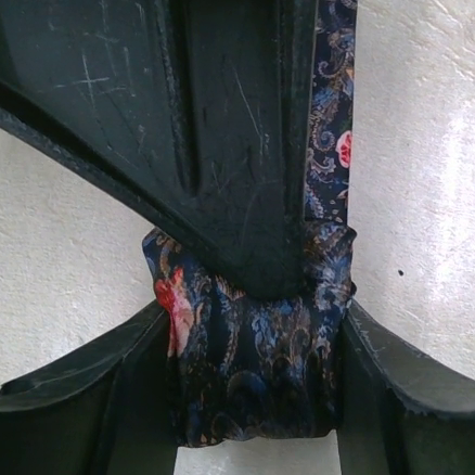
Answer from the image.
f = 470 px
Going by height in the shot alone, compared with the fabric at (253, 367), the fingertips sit higher.
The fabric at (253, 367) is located 3.8 cm from the end effector's fingertips.
